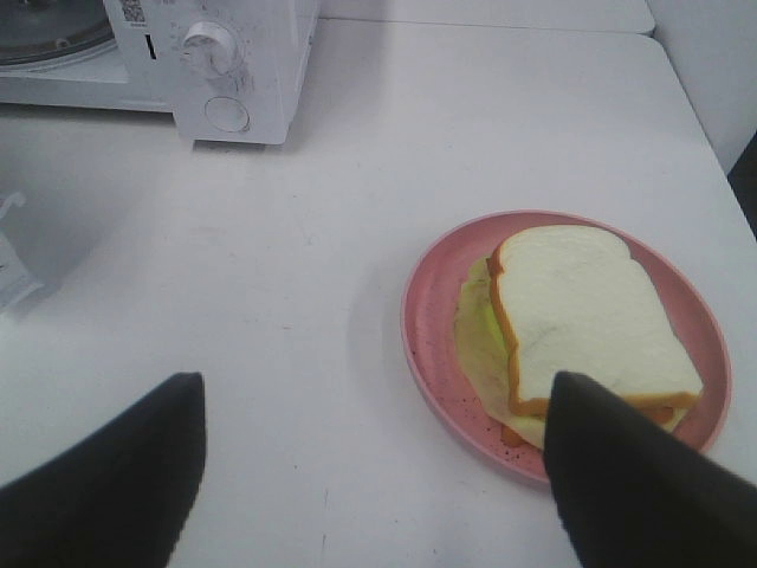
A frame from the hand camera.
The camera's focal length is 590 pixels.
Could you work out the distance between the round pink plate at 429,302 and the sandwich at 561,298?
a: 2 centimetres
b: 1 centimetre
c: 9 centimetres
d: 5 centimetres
c
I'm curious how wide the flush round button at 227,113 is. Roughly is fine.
3 centimetres
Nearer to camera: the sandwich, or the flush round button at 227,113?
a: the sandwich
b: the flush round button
a
